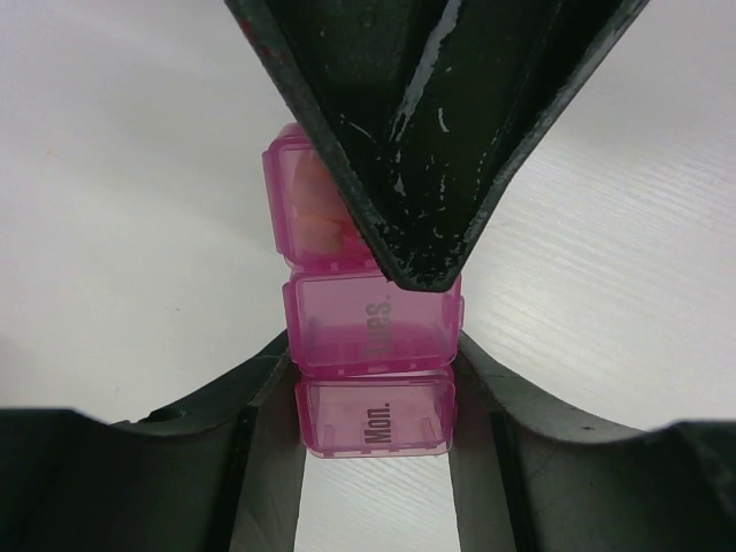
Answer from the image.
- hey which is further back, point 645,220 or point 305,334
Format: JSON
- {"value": "point 645,220"}
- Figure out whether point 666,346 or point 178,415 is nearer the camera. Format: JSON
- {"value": "point 178,415"}
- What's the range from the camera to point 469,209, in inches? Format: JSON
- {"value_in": 3.2}
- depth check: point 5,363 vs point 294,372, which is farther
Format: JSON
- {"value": "point 5,363"}
